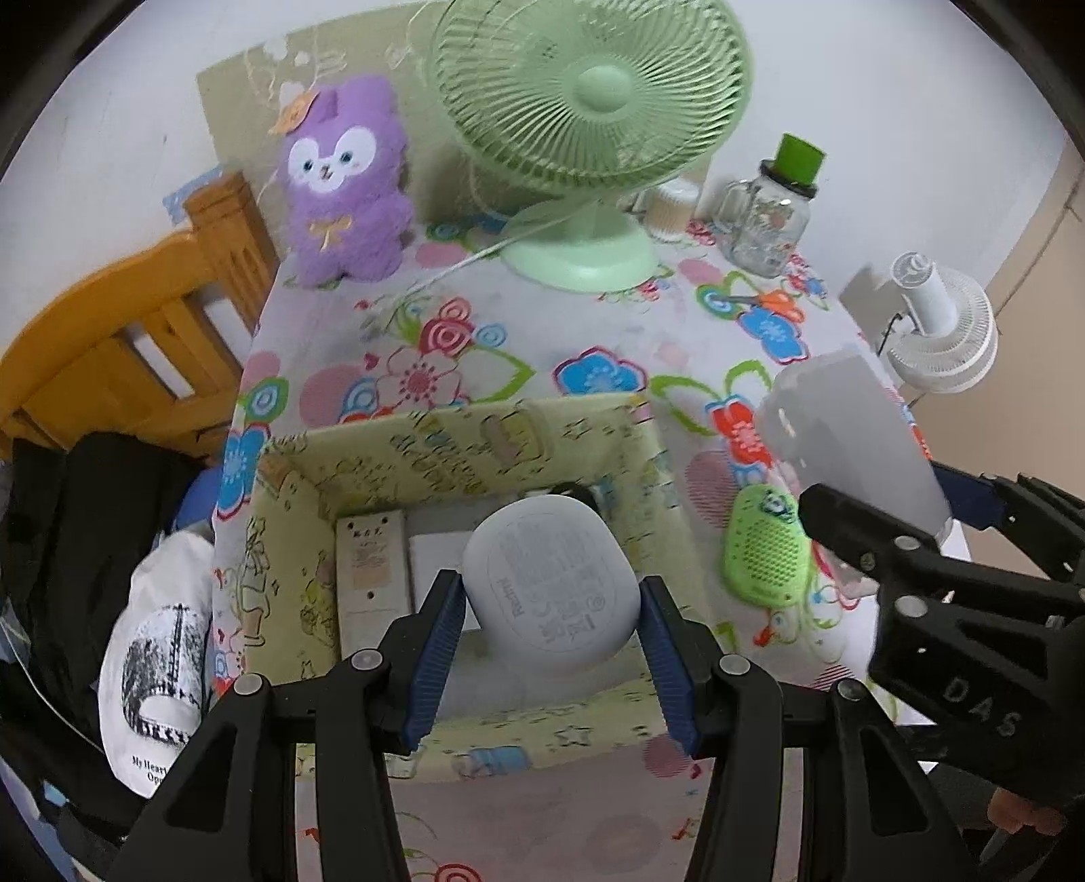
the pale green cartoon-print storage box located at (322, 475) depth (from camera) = 20 cm
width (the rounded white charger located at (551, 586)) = 4 cm
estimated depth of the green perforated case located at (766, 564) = 26 cm
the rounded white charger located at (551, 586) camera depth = 11 cm
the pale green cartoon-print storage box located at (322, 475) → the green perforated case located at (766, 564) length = 29 cm
